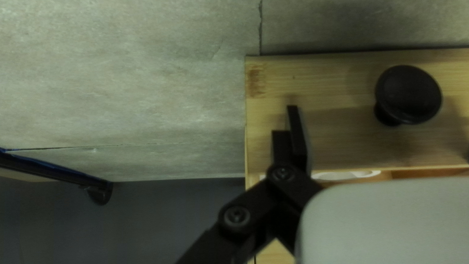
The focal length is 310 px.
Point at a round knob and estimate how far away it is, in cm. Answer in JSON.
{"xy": [408, 95], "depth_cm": 15.4}
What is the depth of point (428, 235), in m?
0.07
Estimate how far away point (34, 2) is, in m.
0.14
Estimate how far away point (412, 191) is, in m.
0.08
